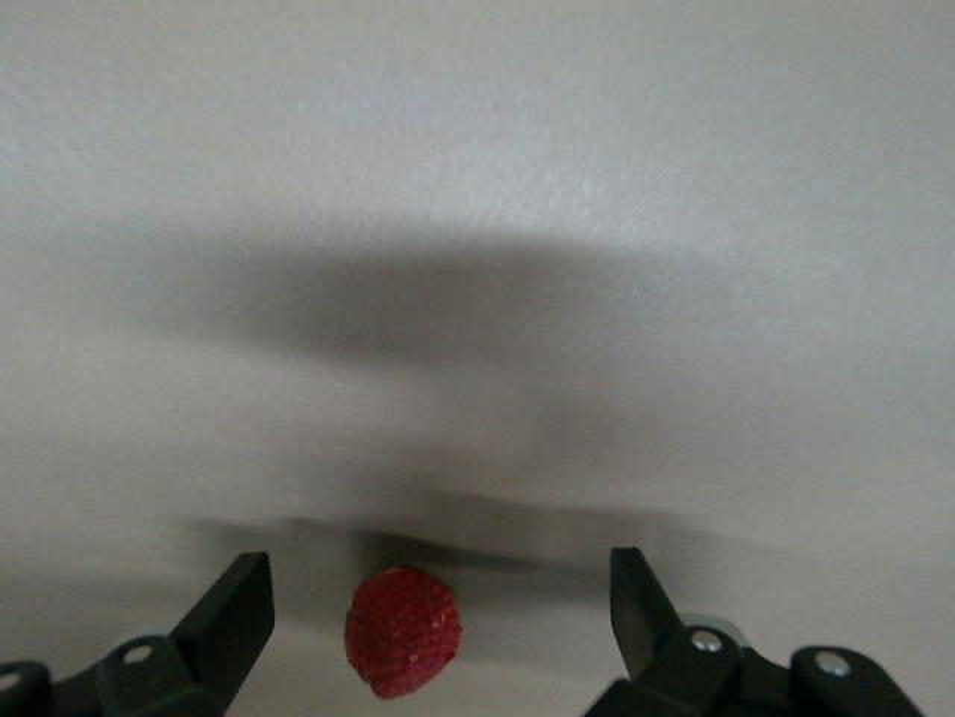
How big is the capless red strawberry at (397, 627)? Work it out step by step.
True size ≈ 3.1 cm
Endpoints: (357, 587), (441, 670)
Size in pixels = √((441 - 357)² + (670 - 587)²) = 118 px
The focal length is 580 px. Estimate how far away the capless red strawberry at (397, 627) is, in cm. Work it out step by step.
Distance = focal length × true size / size in pixels = 580 × 3.1 / 118 = 15.2 cm
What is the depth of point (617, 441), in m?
0.155
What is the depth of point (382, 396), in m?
0.155
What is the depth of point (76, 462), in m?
0.162
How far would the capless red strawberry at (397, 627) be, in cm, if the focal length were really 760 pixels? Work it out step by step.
Distance = focal length × true size / size in pixels = 760 × 3.1 / 118 = 20.0 cm
